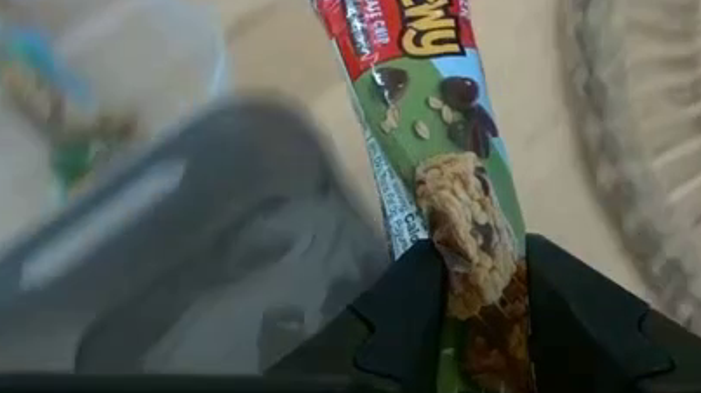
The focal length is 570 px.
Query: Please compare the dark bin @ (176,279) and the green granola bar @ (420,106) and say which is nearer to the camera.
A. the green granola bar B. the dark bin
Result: A. the green granola bar
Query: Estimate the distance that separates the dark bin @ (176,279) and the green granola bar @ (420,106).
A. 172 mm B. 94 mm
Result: A. 172 mm
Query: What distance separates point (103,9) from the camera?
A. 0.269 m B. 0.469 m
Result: A. 0.269 m
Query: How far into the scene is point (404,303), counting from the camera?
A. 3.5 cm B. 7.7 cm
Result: B. 7.7 cm
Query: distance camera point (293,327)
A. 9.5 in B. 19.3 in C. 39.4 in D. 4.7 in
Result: A. 9.5 in
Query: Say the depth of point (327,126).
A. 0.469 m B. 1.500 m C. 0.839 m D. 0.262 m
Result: D. 0.262 m
